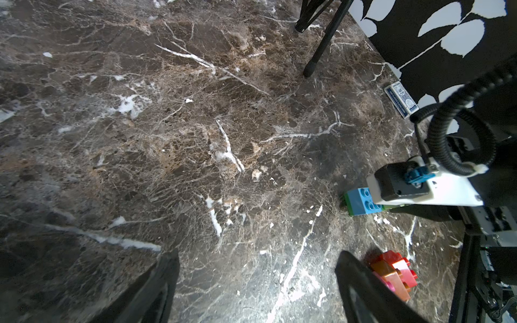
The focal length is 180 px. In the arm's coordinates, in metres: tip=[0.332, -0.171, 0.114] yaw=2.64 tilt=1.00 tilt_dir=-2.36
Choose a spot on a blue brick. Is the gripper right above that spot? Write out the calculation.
Blue brick: pixel (358, 197)
Where the gripper would land: (213, 257)
Offset right in the picture ≈ 0.187 m
Offset up in the picture ≈ 0.066 m
Picture right, in the arm's axes = (cos(yaw), sin(yaw)) = (cos(2.64), sin(2.64)) = (-0.877, 0.481)
Picture up, in the arm's axes = (-sin(yaw), cos(yaw)) = (-0.481, -0.877)
Move = offset right × picture right + offset up × picture up = 0.187 × (-0.877, 0.481) + 0.066 × (-0.481, -0.877) = (-0.196, 0.032) m
Target = tip + move = (0.332, -0.171) + (-0.196, 0.032) = (0.136, -0.139) m
Length of the move = √((-0.196)² + 0.032²) = 0.199 m
Lined up (within 0.02 m)? 0.199 ≥ 0.02, so no
